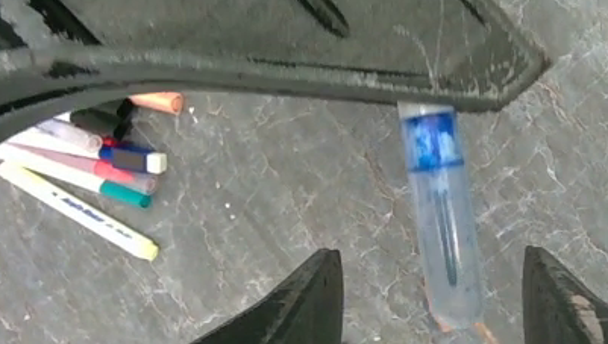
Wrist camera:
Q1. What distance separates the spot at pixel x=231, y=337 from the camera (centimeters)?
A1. about 9.8 cm

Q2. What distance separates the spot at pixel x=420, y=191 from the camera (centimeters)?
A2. about 12.7 cm

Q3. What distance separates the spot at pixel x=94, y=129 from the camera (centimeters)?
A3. about 42.1 cm

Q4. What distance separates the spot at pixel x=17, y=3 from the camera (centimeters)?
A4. about 11.7 cm

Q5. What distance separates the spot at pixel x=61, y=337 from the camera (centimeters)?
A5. about 51.7 cm

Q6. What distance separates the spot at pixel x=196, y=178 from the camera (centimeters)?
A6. about 42.2 cm

